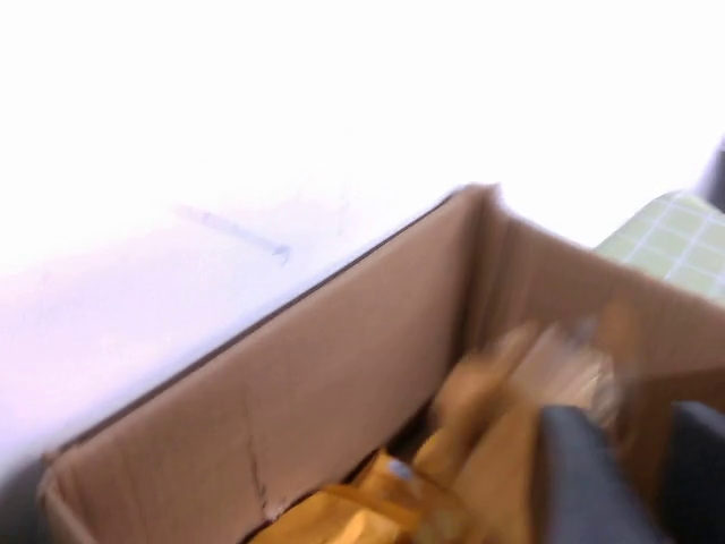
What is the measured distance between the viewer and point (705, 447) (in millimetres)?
101

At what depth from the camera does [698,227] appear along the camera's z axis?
31.25 inches

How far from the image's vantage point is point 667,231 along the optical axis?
0.777 m

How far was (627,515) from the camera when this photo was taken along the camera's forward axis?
0.078m

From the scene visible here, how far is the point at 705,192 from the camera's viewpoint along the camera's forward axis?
34.84 inches

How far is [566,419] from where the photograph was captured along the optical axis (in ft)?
0.337

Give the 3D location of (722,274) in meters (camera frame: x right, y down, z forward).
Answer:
(0.379, -0.007, 0.720)

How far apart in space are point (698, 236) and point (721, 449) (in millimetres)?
760

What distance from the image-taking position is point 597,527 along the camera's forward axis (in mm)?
76

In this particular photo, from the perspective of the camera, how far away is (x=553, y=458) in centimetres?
9.4

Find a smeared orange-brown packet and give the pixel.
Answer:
[534, 385]

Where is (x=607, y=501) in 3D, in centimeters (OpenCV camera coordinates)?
(2.9, 2.6, 8.1)

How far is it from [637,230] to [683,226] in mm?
65

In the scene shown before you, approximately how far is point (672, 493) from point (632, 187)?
587 mm
